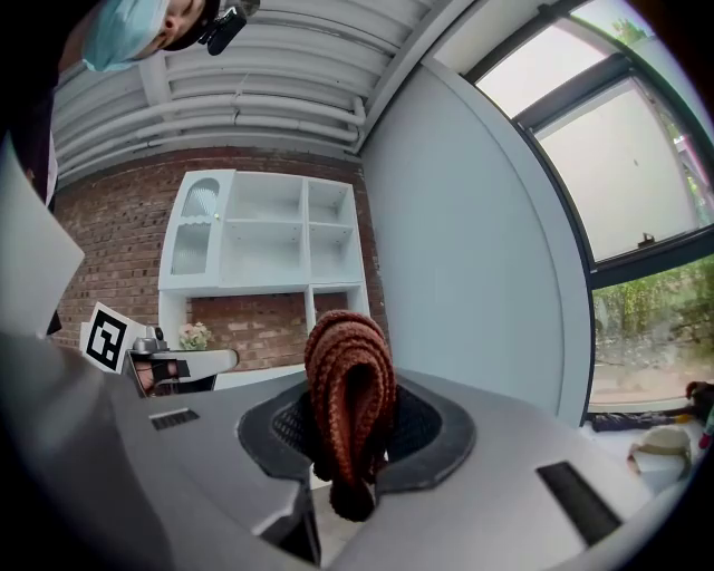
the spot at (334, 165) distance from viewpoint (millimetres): 1416
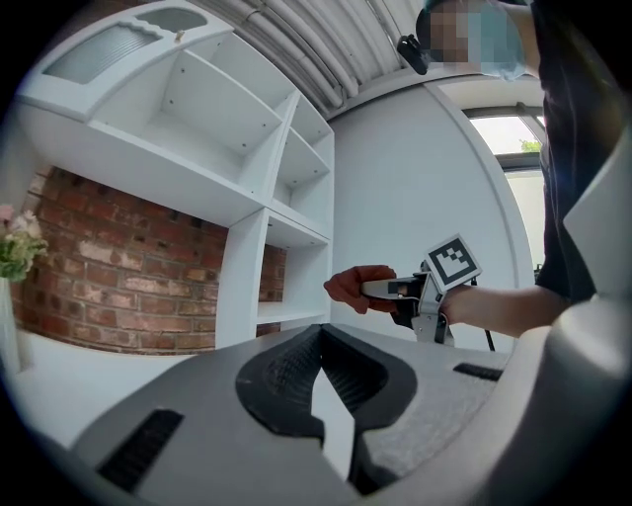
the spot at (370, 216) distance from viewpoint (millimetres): 835
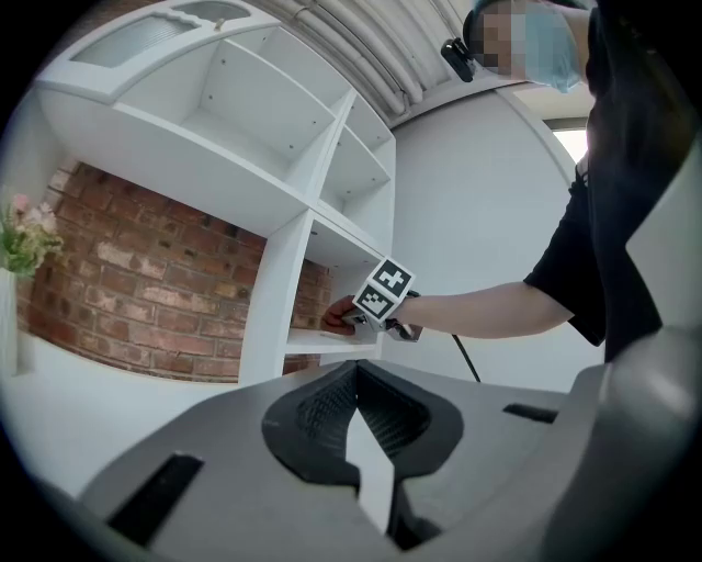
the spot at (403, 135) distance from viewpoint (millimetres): 1143
